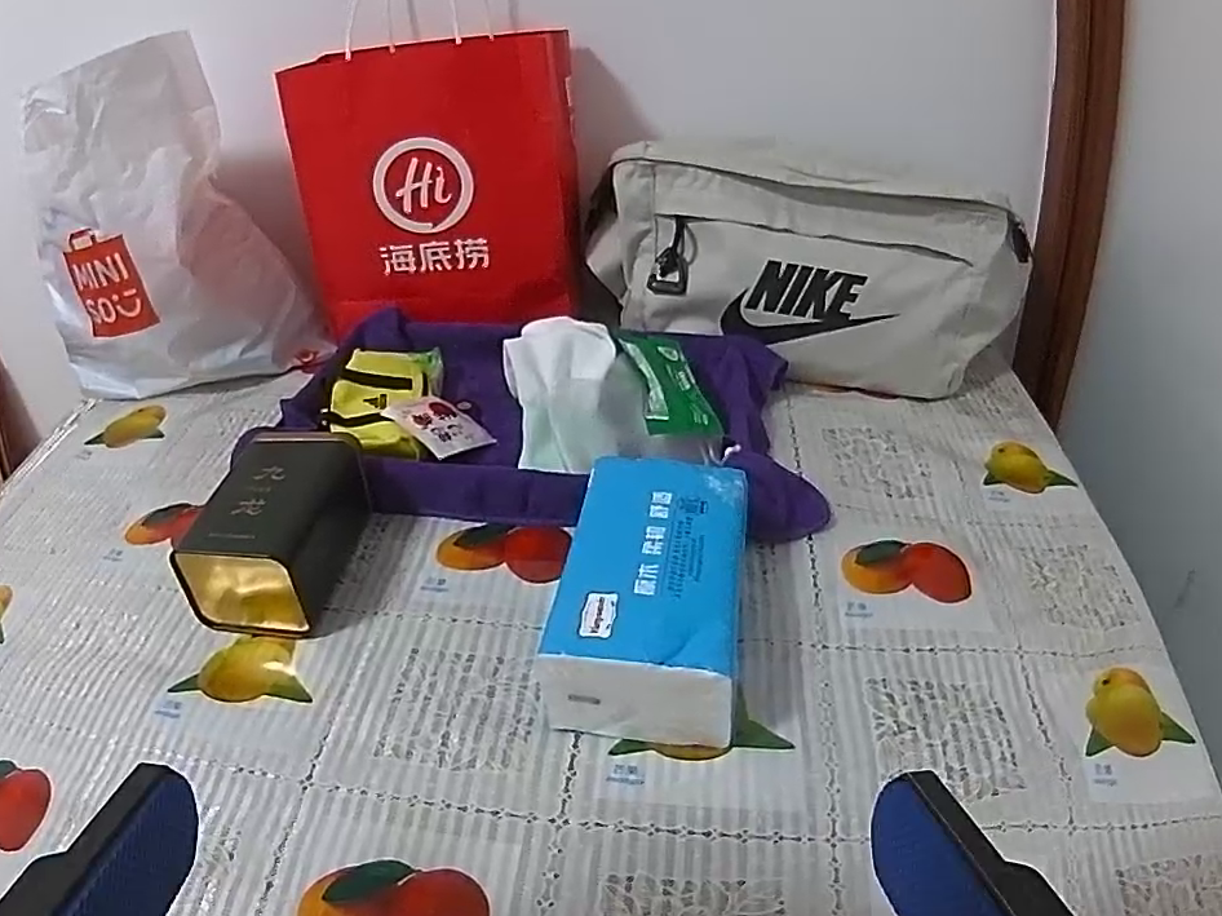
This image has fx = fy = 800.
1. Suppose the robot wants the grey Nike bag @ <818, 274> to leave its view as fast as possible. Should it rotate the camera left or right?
Left.
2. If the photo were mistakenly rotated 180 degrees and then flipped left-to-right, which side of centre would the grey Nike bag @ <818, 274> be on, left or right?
Right.
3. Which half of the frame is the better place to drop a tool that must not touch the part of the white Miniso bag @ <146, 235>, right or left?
Right.
